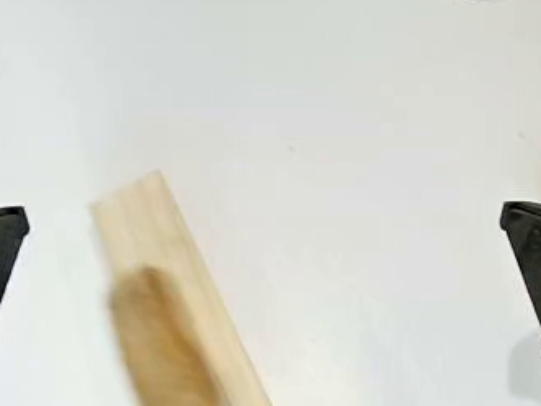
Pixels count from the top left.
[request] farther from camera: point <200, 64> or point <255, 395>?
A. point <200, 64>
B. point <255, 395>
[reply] A. point <200, 64>
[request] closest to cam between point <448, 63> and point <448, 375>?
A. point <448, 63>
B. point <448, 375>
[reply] B. point <448, 375>
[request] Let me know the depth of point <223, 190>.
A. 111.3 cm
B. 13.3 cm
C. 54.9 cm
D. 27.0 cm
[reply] D. 27.0 cm
